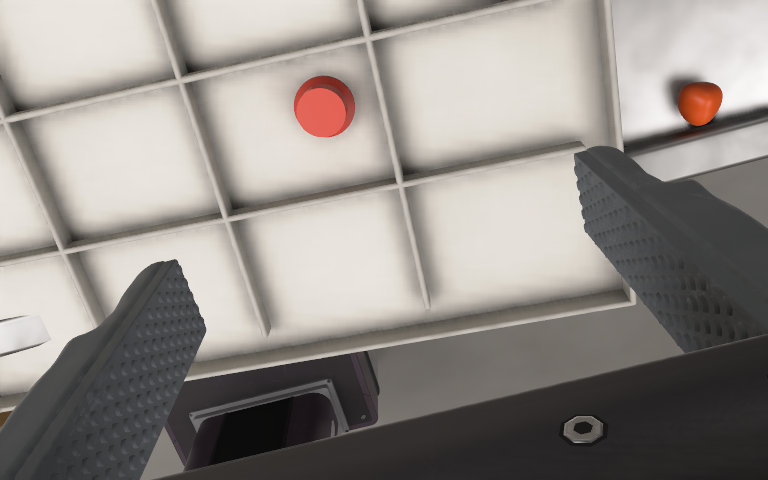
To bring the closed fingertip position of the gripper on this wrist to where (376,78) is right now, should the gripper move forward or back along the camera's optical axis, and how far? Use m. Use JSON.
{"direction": "forward", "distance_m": 0.189}

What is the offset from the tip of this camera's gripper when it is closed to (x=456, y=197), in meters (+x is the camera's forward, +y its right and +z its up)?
(0.230, 0.046, 0.028)

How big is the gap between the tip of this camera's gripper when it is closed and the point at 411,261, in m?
0.25

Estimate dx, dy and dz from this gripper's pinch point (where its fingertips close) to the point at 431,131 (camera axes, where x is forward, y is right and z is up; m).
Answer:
(0.214, 0.029, 0.066)

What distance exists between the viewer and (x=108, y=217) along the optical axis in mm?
430

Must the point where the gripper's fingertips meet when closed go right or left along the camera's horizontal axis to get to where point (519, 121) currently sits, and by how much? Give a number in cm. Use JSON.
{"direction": "right", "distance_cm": 8.1}

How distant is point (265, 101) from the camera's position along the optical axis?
0.40 metres

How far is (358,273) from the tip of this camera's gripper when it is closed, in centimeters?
25.4

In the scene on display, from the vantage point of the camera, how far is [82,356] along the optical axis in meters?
0.14

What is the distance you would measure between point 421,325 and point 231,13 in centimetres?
22.7

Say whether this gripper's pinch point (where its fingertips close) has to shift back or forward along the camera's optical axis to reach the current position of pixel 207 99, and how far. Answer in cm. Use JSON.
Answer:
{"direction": "forward", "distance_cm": 21.1}

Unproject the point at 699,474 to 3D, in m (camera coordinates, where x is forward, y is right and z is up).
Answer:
(0.058, 0.027, -0.020)

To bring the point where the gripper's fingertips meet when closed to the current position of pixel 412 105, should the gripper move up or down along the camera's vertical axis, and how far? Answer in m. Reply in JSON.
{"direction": "up", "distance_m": 0.081}

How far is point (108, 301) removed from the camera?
17.88 inches

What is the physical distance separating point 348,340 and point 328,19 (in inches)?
8.12

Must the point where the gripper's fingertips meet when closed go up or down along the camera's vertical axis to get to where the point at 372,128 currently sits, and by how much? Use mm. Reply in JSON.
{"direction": "up", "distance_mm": 68}

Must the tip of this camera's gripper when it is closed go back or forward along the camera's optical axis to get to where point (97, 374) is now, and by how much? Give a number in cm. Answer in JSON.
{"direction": "back", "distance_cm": 5.3}

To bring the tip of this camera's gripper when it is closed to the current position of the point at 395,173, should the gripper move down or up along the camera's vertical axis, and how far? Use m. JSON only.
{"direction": "up", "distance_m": 0.041}

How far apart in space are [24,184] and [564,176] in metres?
0.34

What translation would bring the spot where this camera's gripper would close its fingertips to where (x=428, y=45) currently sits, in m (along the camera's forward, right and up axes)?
(0.195, 0.026, 0.112)
